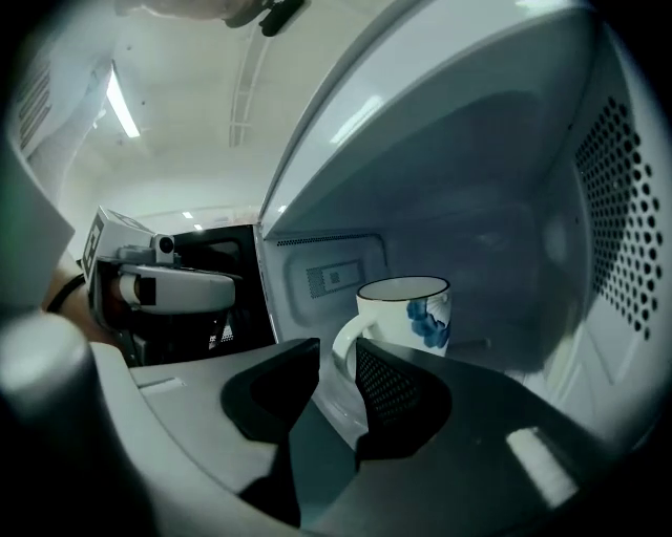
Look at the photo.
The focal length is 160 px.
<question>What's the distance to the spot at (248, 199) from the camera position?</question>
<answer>287 centimetres</answer>
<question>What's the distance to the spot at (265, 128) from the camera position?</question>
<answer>227 centimetres</answer>
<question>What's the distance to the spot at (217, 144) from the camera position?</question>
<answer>217 centimetres</answer>
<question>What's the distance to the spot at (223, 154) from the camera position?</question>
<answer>233 centimetres</answer>
